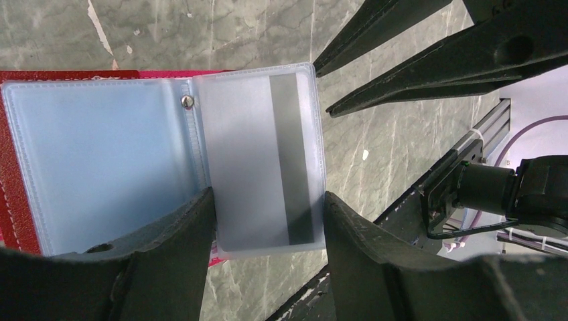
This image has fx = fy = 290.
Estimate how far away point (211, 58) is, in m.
0.158
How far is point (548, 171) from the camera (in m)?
0.319
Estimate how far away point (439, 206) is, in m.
0.370
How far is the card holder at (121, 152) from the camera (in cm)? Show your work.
Actual size ≈ 12.4 cm
Edge pixels: (22, 175), (323, 157)
Size in the image = √((323 − 22)² + (175 − 157)²) = 302 px
Distance = focal length × actual size ÷ size in the image = 290 × 12.4 ÷ 302 = 11.9 cm
